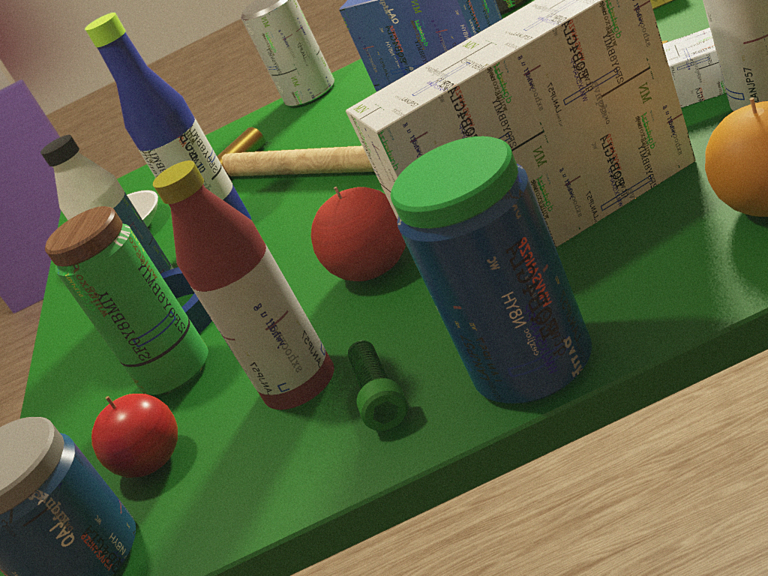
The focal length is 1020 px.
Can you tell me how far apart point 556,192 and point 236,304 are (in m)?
0.242

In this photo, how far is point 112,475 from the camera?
2.459ft

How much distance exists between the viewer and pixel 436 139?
682 mm

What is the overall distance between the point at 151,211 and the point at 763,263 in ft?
2.129

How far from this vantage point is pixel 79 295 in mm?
757

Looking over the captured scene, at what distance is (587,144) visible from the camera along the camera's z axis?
72.7 centimetres

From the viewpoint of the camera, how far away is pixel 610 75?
712 millimetres

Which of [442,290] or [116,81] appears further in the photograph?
[116,81]

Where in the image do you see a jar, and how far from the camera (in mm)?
(127, 300), 758 mm

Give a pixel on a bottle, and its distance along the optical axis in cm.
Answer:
(157,112), 91.8 cm

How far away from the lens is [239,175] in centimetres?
110.1

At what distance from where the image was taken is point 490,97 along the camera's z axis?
0.684 meters

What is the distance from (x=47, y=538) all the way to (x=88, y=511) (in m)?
0.029

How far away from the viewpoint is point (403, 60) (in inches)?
32.64

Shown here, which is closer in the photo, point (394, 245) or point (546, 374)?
point (546, 374)

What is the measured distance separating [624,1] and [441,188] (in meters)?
0.231

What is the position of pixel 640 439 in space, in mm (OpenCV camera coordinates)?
(456, 269, 1821)

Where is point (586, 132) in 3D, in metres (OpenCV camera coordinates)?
(0.143, -0.110, 0.722)

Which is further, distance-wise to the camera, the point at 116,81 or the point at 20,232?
the point at 20,232
